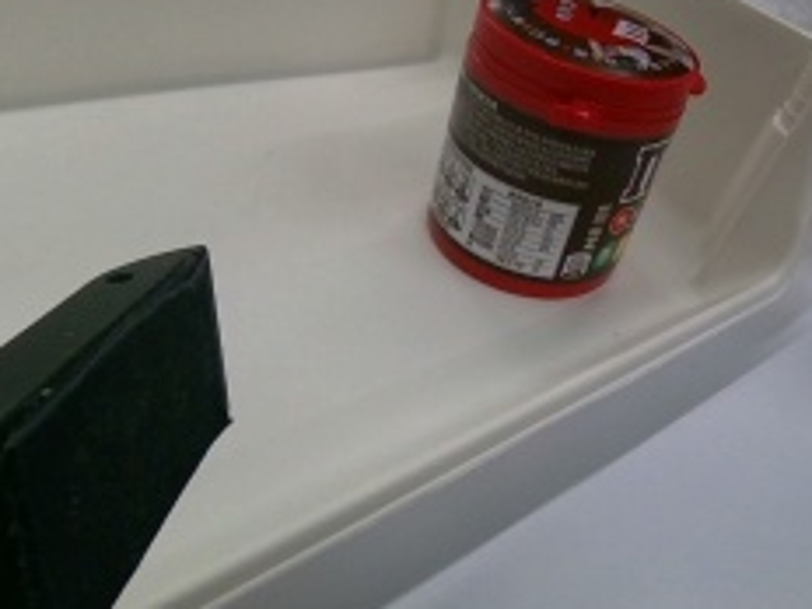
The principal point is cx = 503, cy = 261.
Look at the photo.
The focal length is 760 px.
### in camera coordinates (x forward, y left, z up), what is the position of the jar? use centimetres.
[20.2, -1.5, 3.2]

